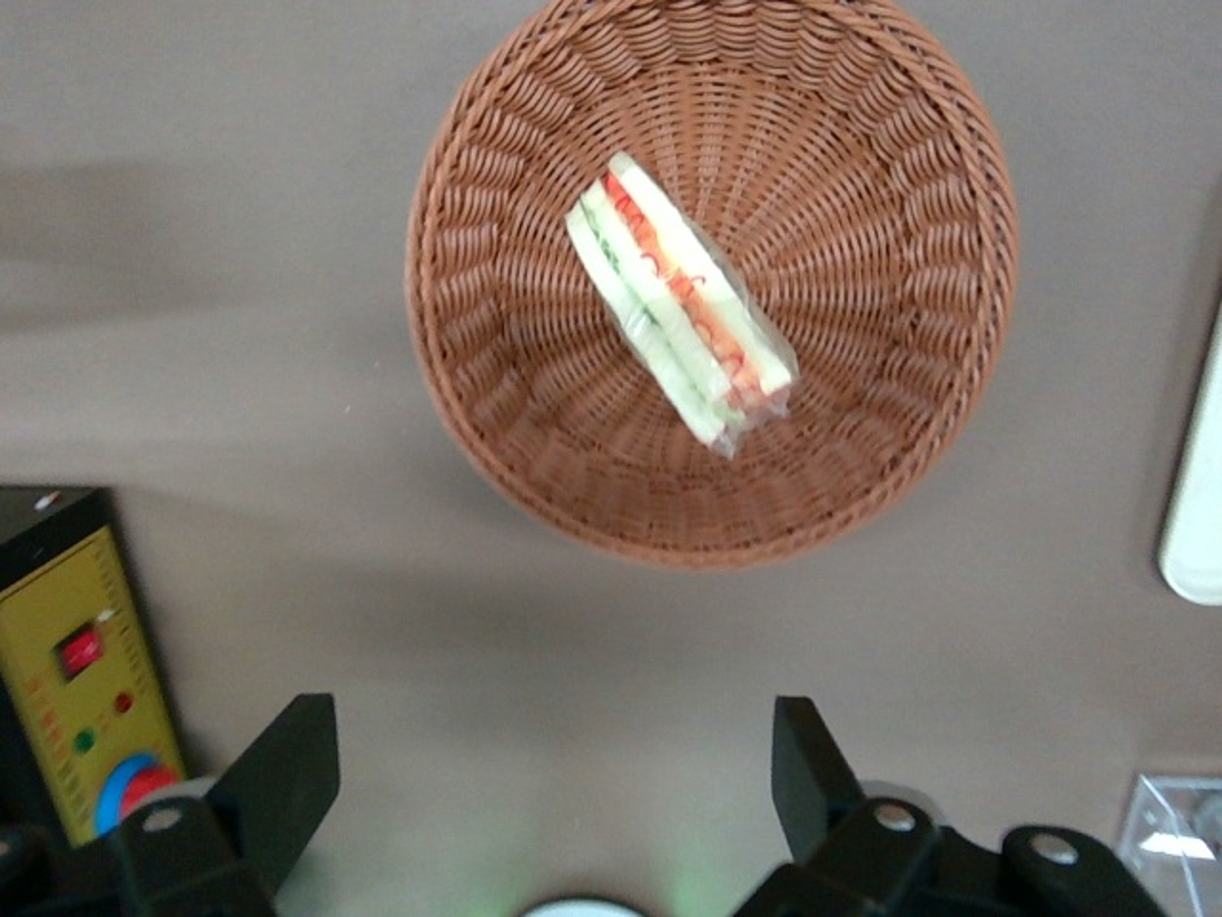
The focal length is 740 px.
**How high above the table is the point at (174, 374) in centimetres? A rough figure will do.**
0 centimeters

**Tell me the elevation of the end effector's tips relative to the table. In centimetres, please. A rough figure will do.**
29 centimeters

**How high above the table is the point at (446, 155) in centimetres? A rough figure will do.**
6 centimeters

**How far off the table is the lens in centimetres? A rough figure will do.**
42 centimeters

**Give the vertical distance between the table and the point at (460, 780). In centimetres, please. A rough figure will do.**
0 centimeters

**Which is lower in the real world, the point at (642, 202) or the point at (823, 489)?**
The point at (823, 489)

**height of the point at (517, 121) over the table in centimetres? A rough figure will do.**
3 centimeters

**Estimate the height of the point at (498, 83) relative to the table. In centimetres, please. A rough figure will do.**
6 centimeters

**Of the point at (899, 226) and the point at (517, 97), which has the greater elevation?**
The point at (517, 97)

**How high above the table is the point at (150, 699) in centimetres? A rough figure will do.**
3 centimeters

